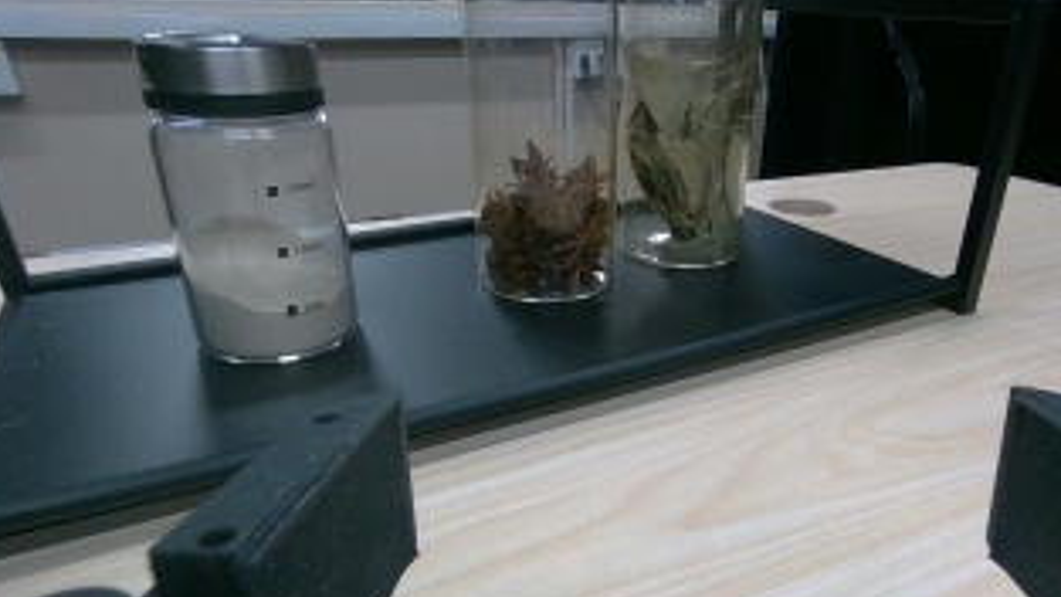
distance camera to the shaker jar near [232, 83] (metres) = 0.227
